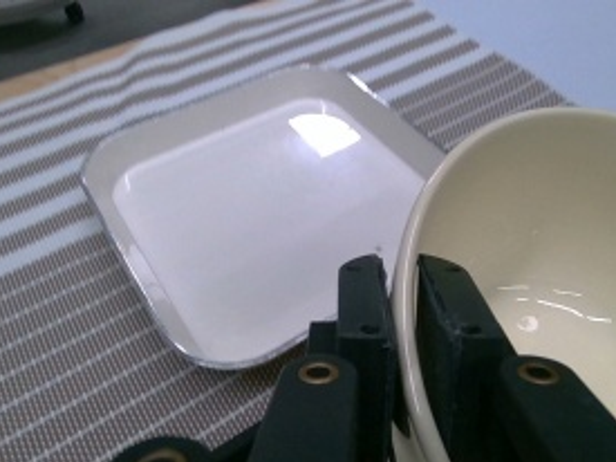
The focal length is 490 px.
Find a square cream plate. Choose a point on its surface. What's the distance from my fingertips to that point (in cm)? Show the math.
Where the fingertips would meet: pixel (389, 301), depth ≈ 11.4 cm
Square cream plate: pixel (256, 187), depth ≈ 24.3 cm
Ahead = object depth - fingertip depth = 24.3 - 11.4 = 12.9 cm
Right of the fingertips ≈ -5.5 cm
Down from the fingertips ≈ -4.8 cm
Distance = √(ahead² + right² + down²) = √(12.9² + (-5.5)² + (-4.8)²) = 14.8 cm
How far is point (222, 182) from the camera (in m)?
0.24
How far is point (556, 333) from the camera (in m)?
0.17
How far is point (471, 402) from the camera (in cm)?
7.5
